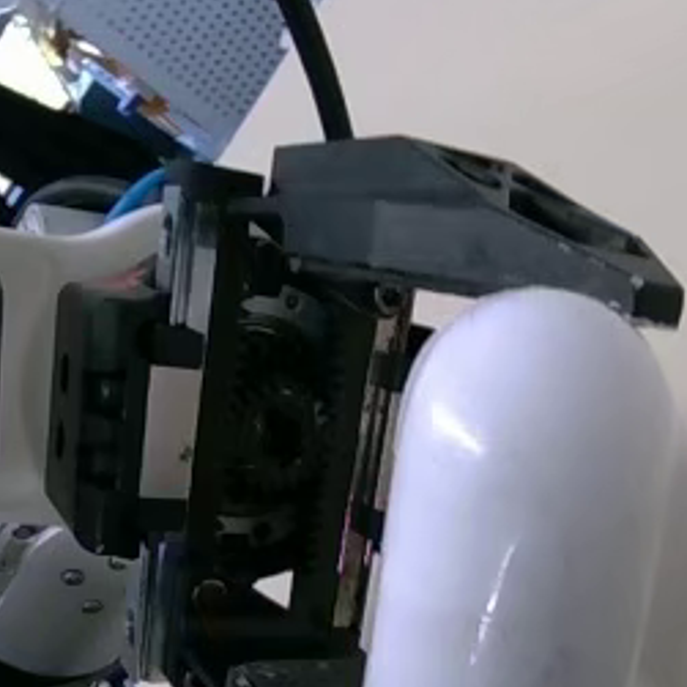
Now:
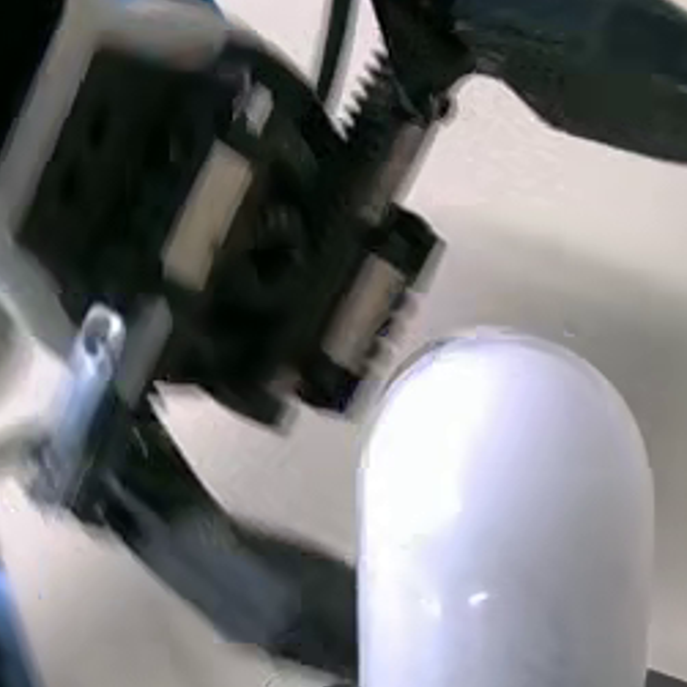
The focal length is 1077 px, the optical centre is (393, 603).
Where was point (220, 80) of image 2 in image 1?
moved
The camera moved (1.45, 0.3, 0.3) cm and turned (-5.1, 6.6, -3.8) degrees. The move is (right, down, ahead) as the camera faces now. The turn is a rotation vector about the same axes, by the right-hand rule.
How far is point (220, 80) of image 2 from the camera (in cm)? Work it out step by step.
In image 1: it moved, so can't triangulate
Estimated depth ≈ 15.2 cm
